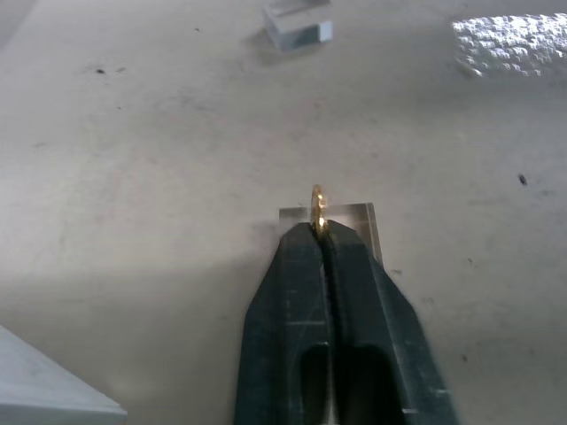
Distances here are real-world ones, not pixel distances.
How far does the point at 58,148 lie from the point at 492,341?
0.18 m

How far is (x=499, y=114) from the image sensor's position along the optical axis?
143mm

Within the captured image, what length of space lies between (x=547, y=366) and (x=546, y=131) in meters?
0.09

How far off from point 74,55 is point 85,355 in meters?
0.18

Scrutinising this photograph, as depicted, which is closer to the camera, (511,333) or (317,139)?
(511,333)

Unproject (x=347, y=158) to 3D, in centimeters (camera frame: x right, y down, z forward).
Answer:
(2.5, -2.1, 13.7)

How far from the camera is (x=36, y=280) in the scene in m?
0.12

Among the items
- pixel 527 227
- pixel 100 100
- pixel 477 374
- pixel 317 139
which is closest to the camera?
pixel 477 374

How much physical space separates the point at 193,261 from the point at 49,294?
5.1 centimetres

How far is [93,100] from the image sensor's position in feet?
0.57

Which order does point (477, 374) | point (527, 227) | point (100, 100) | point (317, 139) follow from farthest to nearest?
point (100, 100) > point (317, 139) > point (527, 227) > point (477, 374)

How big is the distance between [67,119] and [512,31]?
8.88 inches

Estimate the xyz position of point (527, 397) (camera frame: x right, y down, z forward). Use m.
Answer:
(0.062, 0.047, 0.088)

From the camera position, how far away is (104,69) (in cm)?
18.9

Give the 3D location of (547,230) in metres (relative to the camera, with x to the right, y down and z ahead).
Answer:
(0.086, 0.006, 0.113)

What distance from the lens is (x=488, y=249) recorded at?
0.11 m

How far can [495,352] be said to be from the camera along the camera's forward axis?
94 mm

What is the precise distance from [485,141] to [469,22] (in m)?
0.09

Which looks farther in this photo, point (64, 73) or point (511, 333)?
point (64, 73)

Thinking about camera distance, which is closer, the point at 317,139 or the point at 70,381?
the point at 70,381

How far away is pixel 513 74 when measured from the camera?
0.514ft

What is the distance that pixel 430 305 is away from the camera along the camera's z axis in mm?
103

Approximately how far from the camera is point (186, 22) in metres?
0.21
